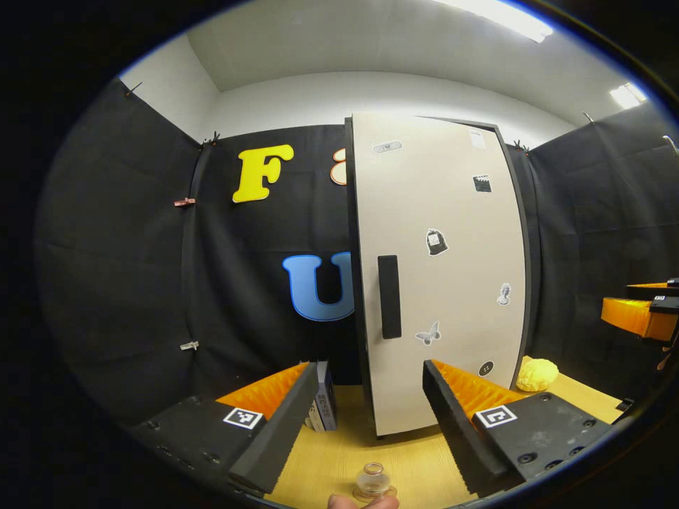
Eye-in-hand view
Estimate the distance between the camera and the spot at pixel column 236, row 216. Answer in a sentence. From the lens, the spot at pixel column 236, row 216 is about 0.926 metres away.
Based on this photo, what's the distance between the spot at pixel column 219, row 348 and the spot at pixel column 220, row 167? Answer in a sentence. A straight line from the spot at pixel column 219, row 348 to the spot at pixel column 220, row 167 would be 0.977 metres long.
Depth of the spot at pixel column 239, row 153 from the viewer? Answer in a sentence. In this image, the depth of the spot at pixel column 239, row 153 is roughly 0.955 metres.
What depth does the camera see the spot at pixel column 219, row 348 at? Answer in a sentence. The spot at pixel column 219, row 348 lies at roughly 0.867 metres from the camera.
Camera-to-spot at pixel column 220, row 167 range? Answer in a sentence. The spot at pixel column 220, row 167 has a depth from the camera of 0.946 metres.
